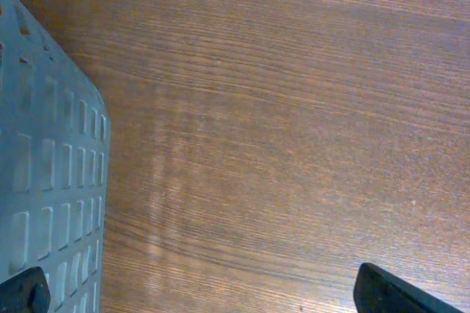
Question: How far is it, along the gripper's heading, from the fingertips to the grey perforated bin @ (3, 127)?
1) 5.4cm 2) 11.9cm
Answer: 1)

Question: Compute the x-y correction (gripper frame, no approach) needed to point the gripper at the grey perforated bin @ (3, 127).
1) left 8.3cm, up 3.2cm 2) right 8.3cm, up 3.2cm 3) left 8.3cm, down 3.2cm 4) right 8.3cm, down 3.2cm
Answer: 1)

